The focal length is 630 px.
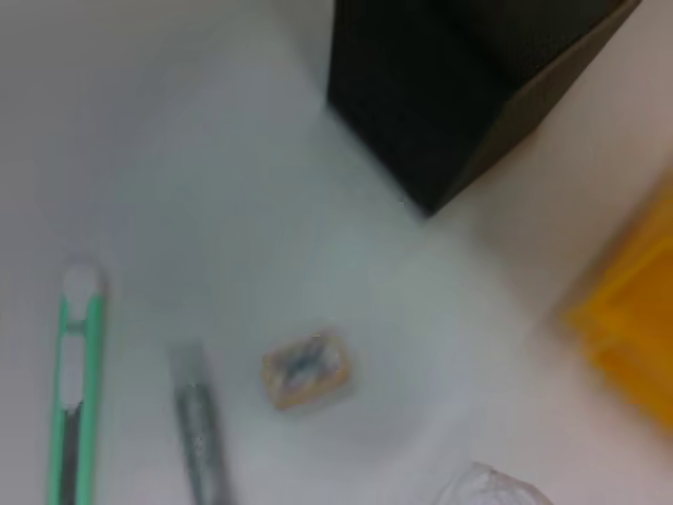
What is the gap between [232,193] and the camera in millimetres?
280

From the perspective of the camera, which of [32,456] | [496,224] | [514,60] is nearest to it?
[514,60]

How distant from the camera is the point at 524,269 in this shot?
280 mm

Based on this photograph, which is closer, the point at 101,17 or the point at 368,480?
the point at 368,480

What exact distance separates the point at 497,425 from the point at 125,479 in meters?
0.15

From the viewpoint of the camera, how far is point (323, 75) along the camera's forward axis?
29.4cm

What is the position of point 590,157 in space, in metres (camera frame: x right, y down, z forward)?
(0.113, -0.044, 0.294)

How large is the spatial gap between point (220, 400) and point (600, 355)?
0.16 metres

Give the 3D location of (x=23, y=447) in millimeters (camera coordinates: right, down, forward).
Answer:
(-125, 76, 251)

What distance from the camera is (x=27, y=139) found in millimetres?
280

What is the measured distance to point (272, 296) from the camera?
27.1 centimetres

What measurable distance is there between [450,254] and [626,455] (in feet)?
0.36

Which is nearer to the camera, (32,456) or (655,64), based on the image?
(32,456)

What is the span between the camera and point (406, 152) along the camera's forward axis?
252 mm

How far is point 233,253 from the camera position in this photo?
0.27 meters

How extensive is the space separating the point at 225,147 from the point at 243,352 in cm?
9.1

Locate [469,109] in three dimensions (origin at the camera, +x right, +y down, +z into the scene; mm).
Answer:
(39, -45, 198)

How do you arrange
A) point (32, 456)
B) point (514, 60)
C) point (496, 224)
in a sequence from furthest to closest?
point (496, 224)
point (32, 456)
point (514, 60)

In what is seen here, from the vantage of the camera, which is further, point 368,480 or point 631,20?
point 631,20

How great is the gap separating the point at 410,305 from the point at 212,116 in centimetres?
12.2

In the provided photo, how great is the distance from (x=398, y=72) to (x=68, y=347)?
0.17m

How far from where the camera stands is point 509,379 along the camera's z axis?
0.27 meters

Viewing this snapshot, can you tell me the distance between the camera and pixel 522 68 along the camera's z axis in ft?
0.59
